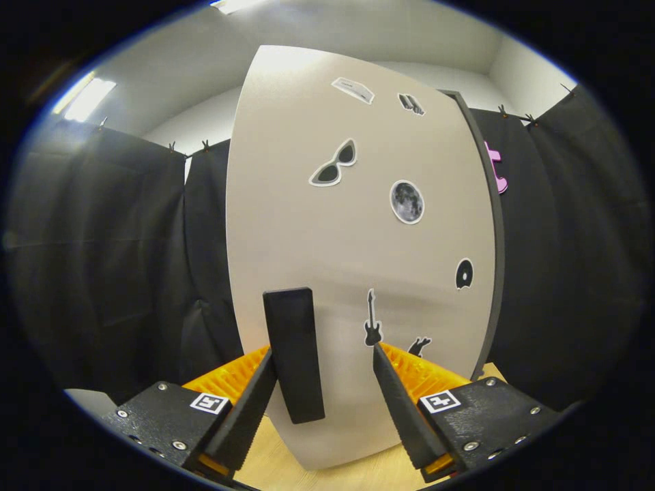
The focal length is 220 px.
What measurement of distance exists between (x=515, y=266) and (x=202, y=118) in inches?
89.25

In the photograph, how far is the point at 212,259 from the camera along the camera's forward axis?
1021 mm

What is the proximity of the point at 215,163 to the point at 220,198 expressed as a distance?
0.883 feet

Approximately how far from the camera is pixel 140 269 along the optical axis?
82.1 centimetres

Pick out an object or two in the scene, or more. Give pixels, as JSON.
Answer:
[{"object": "black upright handle", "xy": [295, 354]}]

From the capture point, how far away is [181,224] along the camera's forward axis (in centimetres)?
104.9

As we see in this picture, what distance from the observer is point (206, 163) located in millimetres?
1091

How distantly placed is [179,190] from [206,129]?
2.129 feet

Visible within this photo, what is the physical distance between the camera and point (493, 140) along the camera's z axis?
68.2 centimetres

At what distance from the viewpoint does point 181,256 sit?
3.331ft

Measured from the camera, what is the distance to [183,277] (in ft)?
3.266

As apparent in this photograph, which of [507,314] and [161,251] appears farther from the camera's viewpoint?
[161,251]

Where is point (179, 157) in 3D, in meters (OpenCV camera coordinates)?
(-0.946, -0.655, 1.098)

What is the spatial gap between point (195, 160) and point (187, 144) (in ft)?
1.334

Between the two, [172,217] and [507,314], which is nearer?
[507,314]

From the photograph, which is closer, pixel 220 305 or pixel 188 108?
pixel 220 305

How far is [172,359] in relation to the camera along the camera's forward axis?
0.790m

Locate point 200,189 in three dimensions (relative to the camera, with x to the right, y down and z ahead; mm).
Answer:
(-703, -362, 1072)
